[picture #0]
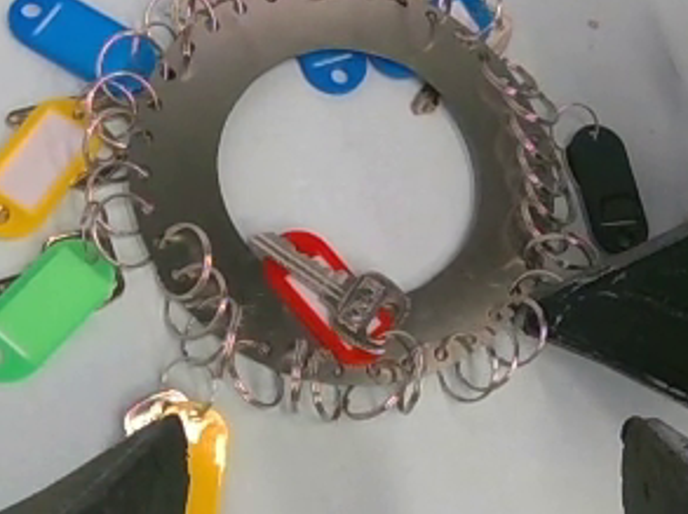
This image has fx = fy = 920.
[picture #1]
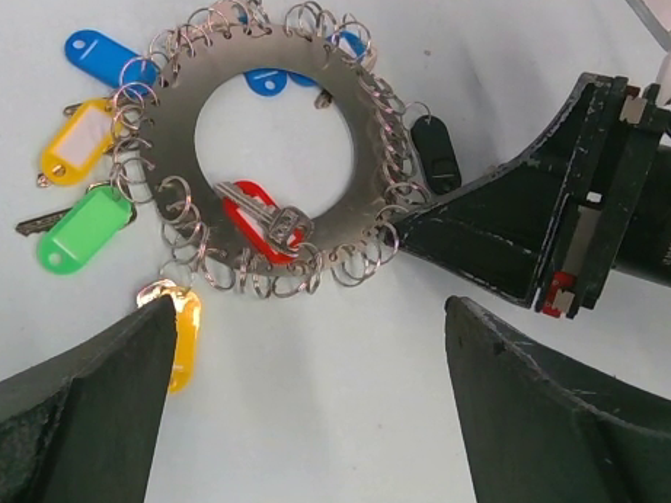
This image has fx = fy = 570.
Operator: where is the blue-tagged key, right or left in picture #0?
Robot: Left.
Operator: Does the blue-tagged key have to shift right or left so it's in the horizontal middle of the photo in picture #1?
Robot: Right.
